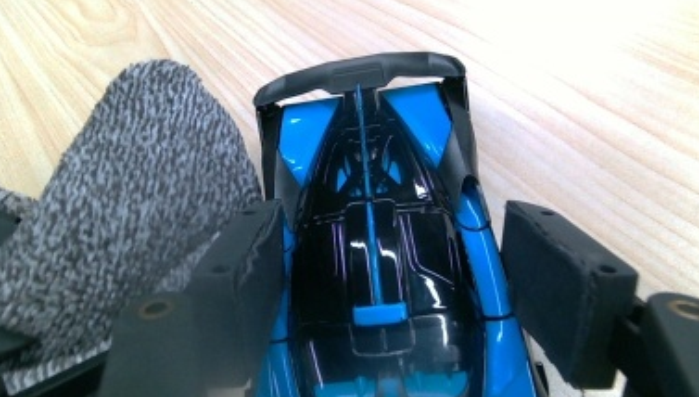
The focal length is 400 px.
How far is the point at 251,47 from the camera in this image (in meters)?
0.20

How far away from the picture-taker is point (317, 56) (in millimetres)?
192

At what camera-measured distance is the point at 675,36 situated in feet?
0.55

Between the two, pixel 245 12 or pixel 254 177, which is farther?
pixel 245 12

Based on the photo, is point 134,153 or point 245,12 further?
point 245,12

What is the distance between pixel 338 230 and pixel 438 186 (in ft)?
0.09

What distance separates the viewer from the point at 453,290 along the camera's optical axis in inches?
3.14

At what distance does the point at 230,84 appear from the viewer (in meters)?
0.19

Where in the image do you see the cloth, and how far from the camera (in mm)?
(141, 169), 107 mm

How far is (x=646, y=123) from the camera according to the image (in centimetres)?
14.6

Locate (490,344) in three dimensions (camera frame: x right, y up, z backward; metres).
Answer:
(0.028, -0.029, -0.078)

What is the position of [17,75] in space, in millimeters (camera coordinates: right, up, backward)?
(-178, 66, -219)

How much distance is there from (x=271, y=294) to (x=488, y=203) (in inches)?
3.35

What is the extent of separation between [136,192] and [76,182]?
14 mm

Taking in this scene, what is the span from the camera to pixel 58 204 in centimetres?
9.9

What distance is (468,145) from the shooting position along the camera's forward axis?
0.334 ft

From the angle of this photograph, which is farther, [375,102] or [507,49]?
[507,49]

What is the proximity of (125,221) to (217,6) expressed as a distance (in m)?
0.17
